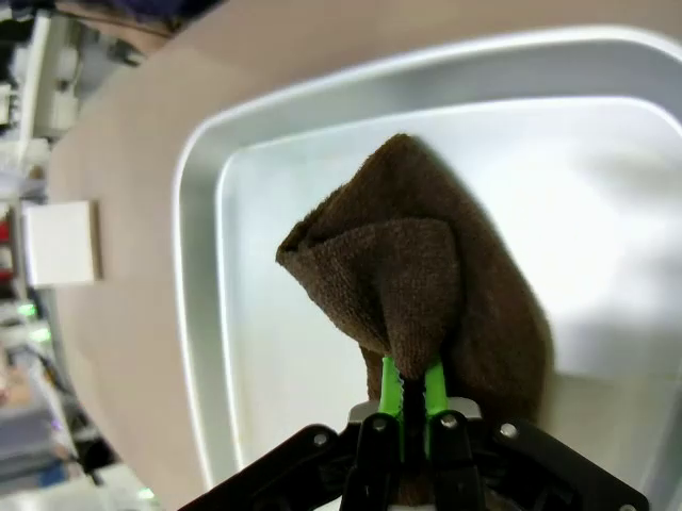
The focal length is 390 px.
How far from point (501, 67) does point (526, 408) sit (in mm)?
126

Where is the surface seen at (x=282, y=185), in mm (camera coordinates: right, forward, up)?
(-29, 210, 45)

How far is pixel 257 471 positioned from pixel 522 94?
150 millimetres

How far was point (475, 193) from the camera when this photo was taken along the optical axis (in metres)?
0.143

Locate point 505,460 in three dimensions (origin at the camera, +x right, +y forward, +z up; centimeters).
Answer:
(4.2, 8.2, -4.8)

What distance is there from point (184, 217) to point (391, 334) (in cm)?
17.7

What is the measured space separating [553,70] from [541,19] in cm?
2.6

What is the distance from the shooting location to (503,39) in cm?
10.9

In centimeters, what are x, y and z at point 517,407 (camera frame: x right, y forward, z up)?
(6.7, 12.6, -5.2)

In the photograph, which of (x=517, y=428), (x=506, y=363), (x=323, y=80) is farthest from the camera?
(x=323, y=80)

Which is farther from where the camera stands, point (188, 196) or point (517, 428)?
point (188, 196)

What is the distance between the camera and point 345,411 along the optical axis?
0.657ft

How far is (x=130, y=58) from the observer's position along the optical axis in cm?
177.1

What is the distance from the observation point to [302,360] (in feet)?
0.711

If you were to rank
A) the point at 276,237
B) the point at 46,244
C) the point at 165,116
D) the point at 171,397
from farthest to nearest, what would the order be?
1. the point at 46,244
2. the point at 171,397
3. the point at 165,116
4. the point at 276,237

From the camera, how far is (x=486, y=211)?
5.57 inches

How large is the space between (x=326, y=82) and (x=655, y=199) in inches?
5.54

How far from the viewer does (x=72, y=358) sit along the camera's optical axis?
27.50 inches

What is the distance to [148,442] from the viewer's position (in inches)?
16.87

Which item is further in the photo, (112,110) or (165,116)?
(112,110)

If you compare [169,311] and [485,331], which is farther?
[169,311]

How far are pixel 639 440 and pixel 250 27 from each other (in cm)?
30.1

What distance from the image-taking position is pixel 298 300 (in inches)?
8.34
